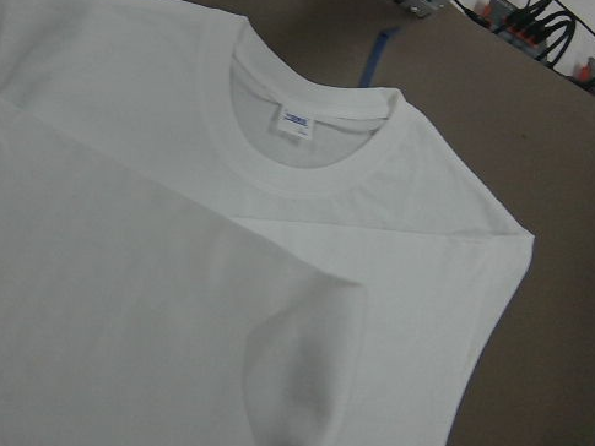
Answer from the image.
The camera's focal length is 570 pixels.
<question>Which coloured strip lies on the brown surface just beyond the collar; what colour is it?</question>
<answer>Blue</answer>
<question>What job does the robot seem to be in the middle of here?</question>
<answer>It seems to be folding a white T-shirt laid out on a flat surface.</answer>
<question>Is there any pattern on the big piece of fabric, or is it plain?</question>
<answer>Plain white, no pattern</answer>
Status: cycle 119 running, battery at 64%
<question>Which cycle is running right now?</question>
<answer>Cycle 119 is running right now.</answer>
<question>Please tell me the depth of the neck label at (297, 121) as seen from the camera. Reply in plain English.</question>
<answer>The camera is 45.9 centimeters from the neck label at (297, 121).</answer>
